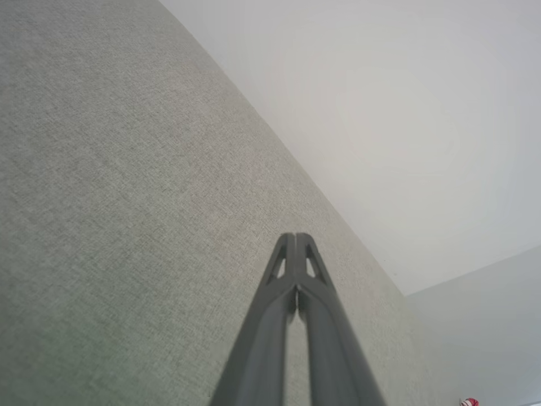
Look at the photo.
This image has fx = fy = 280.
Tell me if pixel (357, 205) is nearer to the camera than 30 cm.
No.
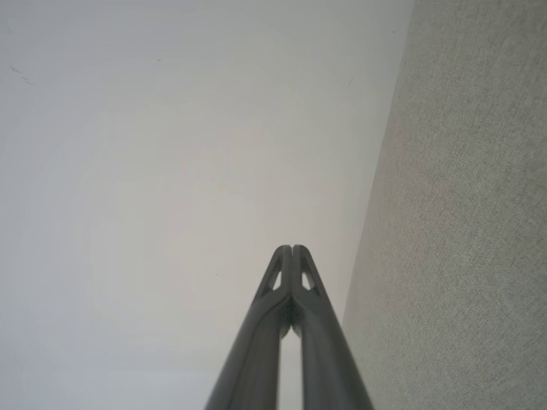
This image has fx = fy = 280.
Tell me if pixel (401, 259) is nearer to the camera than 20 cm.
No.
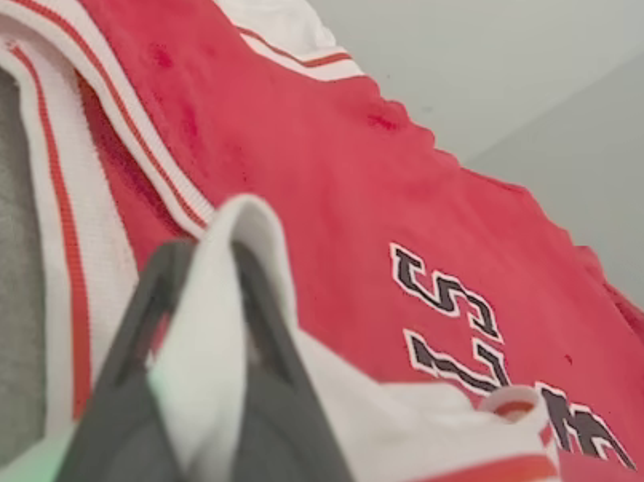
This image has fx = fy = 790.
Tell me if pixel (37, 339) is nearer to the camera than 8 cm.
No.
